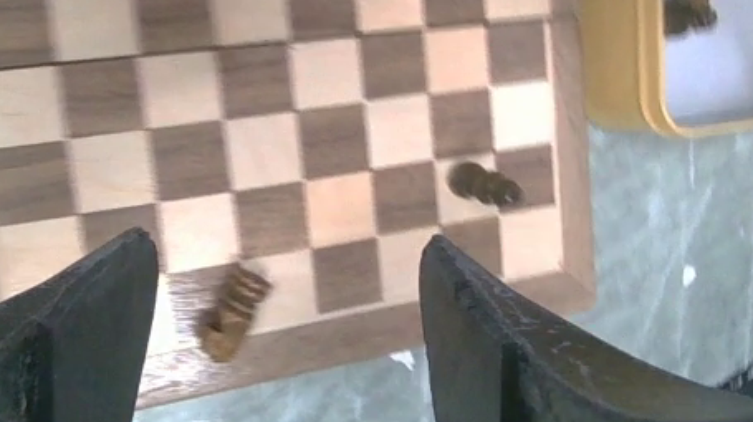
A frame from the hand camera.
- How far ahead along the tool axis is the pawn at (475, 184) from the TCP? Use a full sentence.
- The forward distance from the fingertips along the gripper's pointing direction to the pawn at (475, 184) is 11.0 cm.
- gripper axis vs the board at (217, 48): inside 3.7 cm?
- no
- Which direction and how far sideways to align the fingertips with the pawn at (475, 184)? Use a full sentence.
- The off-center distance of the pawn at (475, 184) from the gripper centerline is 7.5 cm to the right.
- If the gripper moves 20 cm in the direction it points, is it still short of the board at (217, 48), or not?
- no
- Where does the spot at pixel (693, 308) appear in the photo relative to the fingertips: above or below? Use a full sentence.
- The spot at pixel (693, 308) appears below the fingertips in the photo.
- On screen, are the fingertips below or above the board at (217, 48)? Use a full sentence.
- In the picture, the fingertips are below the board at (217, 48).
